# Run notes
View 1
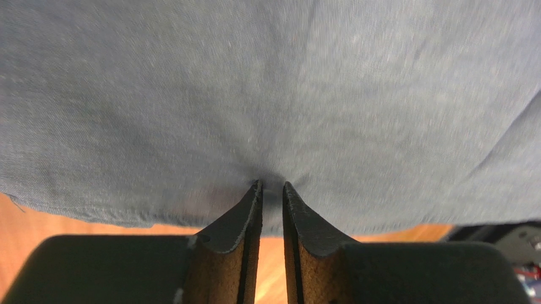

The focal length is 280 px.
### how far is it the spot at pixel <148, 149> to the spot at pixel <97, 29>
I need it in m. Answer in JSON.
{"value_m": 0.053}

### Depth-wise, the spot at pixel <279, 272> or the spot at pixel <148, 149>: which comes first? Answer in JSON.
{"value": "spot at pixel <148, 149>"}

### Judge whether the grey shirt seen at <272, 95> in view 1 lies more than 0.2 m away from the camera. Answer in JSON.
{"value": false}

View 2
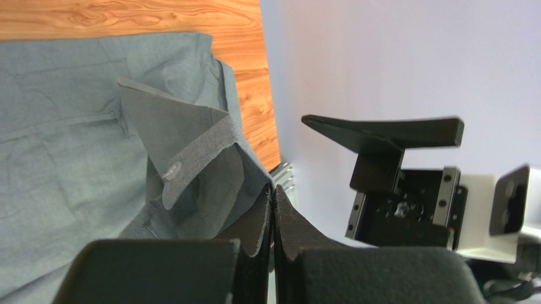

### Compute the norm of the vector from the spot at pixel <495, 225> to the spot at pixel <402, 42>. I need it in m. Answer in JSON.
{"value_m": 0.474}

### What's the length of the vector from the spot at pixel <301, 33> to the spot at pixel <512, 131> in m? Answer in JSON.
{"value_m": 0.468}

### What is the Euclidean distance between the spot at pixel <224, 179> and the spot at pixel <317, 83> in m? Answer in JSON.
{"value_m": 0.547}

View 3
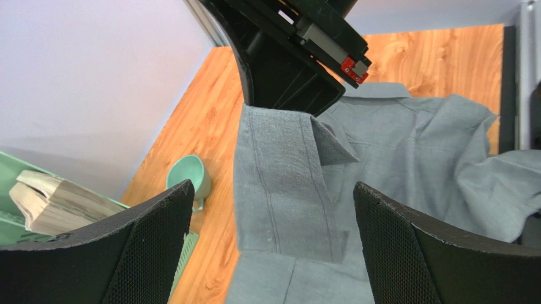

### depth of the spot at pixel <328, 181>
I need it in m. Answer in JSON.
{"value_m": 0.463}

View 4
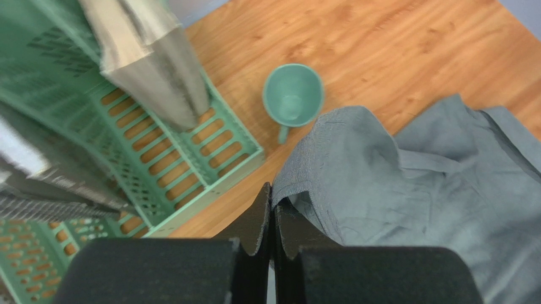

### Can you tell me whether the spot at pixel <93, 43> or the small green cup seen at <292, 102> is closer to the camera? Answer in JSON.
{"value": "spot at pixel <93, 43>"}

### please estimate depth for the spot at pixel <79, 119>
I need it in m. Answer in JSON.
{"value_m": 0.345}

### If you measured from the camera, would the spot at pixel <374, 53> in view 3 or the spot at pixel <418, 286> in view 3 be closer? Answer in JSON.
{"value": "spot at pixel <418, 286> in view 3"}

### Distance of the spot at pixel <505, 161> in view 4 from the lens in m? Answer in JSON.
{"value_m": 0.430}

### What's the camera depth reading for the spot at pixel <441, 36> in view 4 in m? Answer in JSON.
{"value_m": 0.480}

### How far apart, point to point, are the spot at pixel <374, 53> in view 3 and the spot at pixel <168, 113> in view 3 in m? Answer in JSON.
{"value_m": 0.538}

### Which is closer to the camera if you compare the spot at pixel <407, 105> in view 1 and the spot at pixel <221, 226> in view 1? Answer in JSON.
{"value": "spot at pixel <221, 226> in view 1"}

